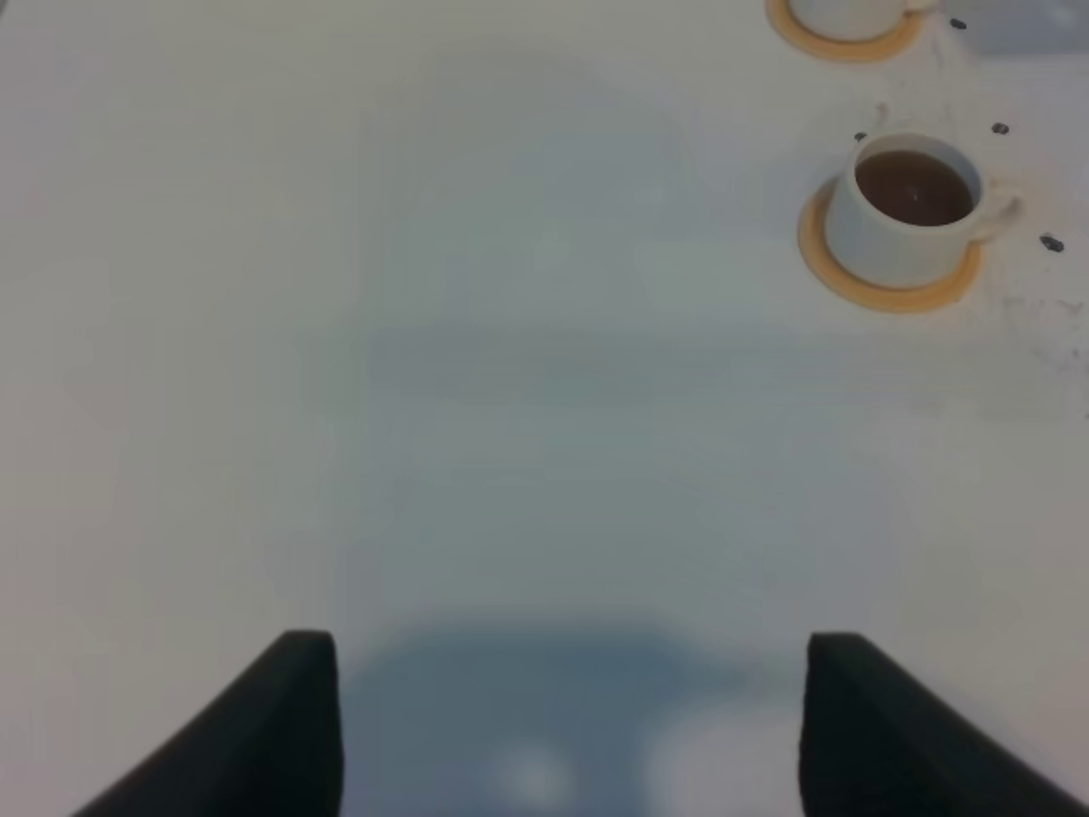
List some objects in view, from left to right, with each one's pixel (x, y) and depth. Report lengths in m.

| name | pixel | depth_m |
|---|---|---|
| round wooden coaster | [812, 244] | 0.413 |
| round wooden coaster | [839, 48] | 0.474 |
| white coffee cup | [882, 251] | 0.382 |

